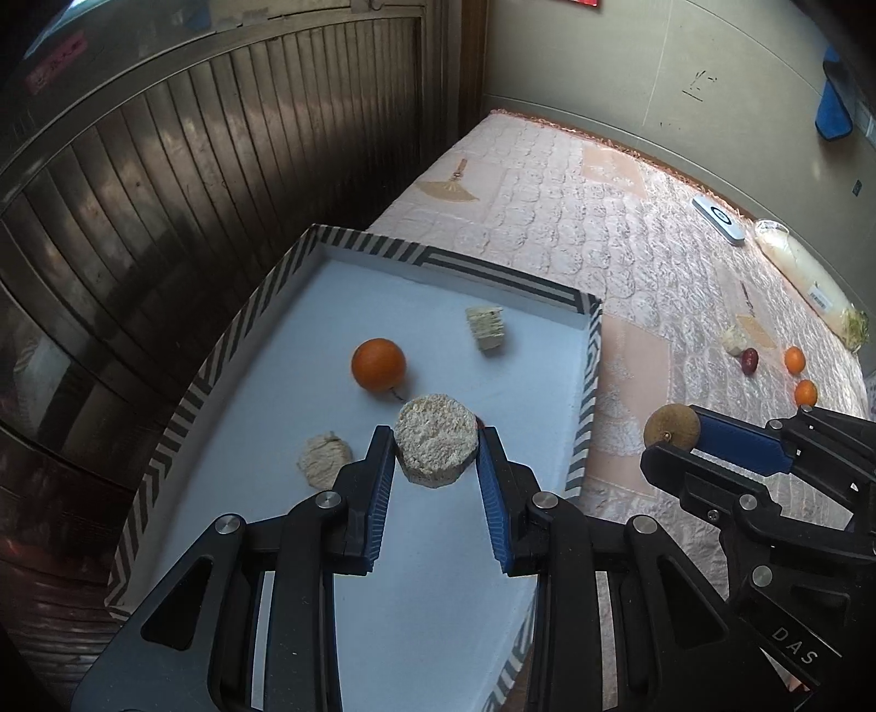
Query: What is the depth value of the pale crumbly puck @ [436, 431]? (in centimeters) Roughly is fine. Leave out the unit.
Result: 11
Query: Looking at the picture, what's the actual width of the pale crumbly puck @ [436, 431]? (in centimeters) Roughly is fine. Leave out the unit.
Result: 3
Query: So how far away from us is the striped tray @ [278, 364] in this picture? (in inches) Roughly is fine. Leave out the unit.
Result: 9
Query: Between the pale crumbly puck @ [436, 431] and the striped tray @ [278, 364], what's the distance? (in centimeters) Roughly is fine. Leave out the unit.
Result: 15
